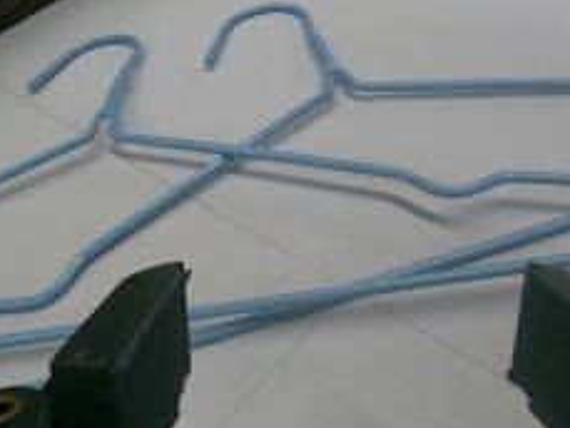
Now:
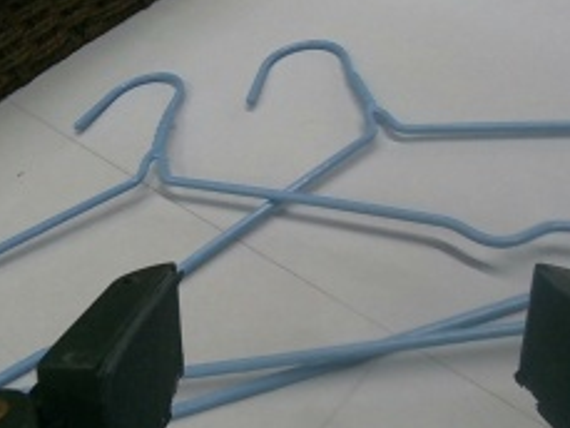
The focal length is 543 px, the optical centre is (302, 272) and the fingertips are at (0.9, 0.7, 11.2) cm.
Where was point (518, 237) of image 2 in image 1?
[472, 187]
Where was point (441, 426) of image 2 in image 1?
[387, 374]
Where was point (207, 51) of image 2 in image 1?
[168, 13]
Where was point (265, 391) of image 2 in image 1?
[207, 343]
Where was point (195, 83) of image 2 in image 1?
[153, 45]
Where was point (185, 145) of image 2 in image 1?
[140, 104]
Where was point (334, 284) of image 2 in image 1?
[285, 237]
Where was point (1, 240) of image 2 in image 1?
out of view
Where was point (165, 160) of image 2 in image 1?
[118, 118]
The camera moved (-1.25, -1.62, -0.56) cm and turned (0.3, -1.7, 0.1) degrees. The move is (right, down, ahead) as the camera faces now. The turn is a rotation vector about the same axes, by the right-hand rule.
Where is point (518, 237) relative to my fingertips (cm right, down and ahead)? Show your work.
Same point in image 1: (472, 187)
Lens distortion: small
With the camera's turn undone = (472, 187) rotated by (-0.3, 1.7, -0.1) degrees = (490, 189)
Disparity in y = 189 - 237 = -48 px
Pixels from centre = 189 - 272 = -83 px
Depth = (focal length * move down - pixels from centre * move ahead) / disparity = (543 * (-1.62) - (-83) * (-0.56)) / (-48) = (-879.66 - 46.48) / (-48) = -926.14 / (-48) = 19.3 cm
Right of the camera = (x - centre x) * depth / focal length = (518 - 302) * 19.3 / 543 = 7.7 cm
Down from the camera = (y - centre y) * depth / focal length = (237 - 272) * 19.3 / 543 = -1.2 cm
Offset = (right, down, depth) - fingertips = (7.7, -1.2, 19.3) - (0.9, 0.7, 11.2) = (6.8, -1.9, 8.1) cm
If I closed now, would that point be between the fingertips? no
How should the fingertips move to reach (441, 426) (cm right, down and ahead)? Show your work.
Same point in image 1: (387, 374)
Lens distortion: small
With the camera's turn undone = (387, 374) rotated by (-0.3, 1.7, -0.1) degrees = (404, 377)
Disparity in y = 377 - 426 = -49 px
Pixels from centre = 377 - 272 = 105 px
Depth = (focal length * move down - pixels from centre * move ahead) / disparity = (543 * (-1.62) - 105 * (-0.56)) / (-49) = (-879.66 - (-58.8)) / (-49) = -820.86 / (-49) = 16.8 cm
Right of the camera = (x - centre x) * depth / focal length = (441 - 302) * 16.8 / 543 = 4.3 cm
Down from the camera = (y - centre y) * depth / focal length = (426 - 272) * 16.8 / 543 = 4.8 cm
Offset = (right, down, depth) - fingertips = (4.3, 4.8, 16.8) - (0.9, 0.7, 11.2) = (3.4, 4.1, 5.6) cm
If I closed now, would that point be between the fingertips? no
